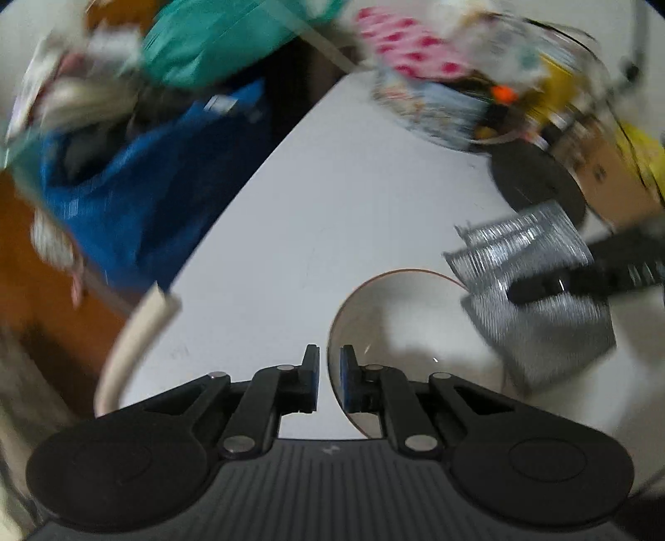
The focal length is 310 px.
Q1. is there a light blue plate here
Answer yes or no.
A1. No.

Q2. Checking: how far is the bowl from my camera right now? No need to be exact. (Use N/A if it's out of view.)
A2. 19 centimeters.

